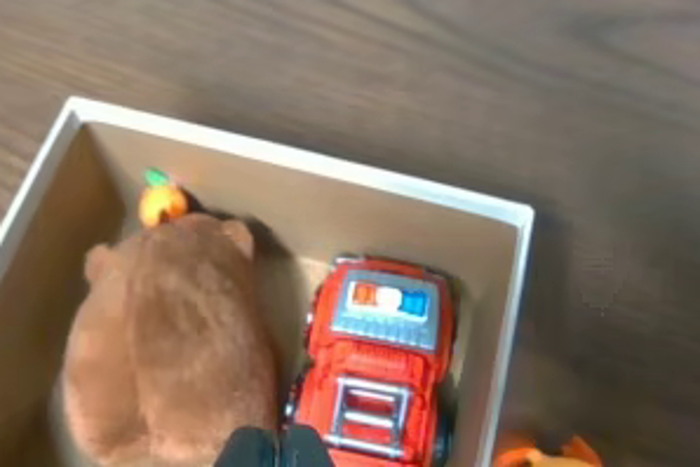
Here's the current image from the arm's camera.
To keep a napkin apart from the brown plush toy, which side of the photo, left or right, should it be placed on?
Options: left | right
right
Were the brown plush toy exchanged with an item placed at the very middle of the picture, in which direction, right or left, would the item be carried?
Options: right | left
left
